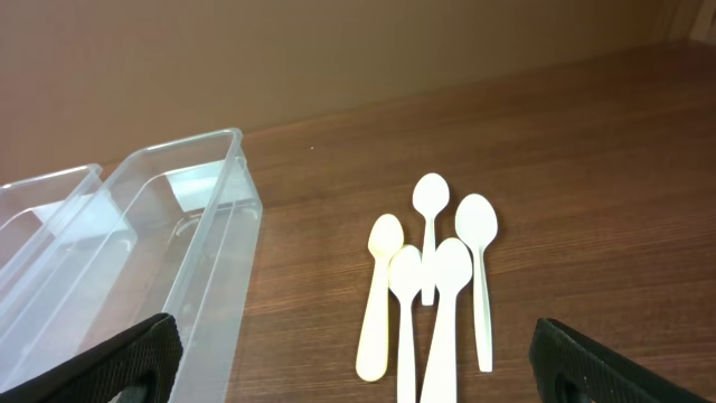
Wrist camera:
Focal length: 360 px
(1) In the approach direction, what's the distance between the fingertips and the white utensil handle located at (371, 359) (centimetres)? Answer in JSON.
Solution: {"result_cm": 11.3}
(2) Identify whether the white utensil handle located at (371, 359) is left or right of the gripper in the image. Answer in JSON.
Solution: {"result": "right"}
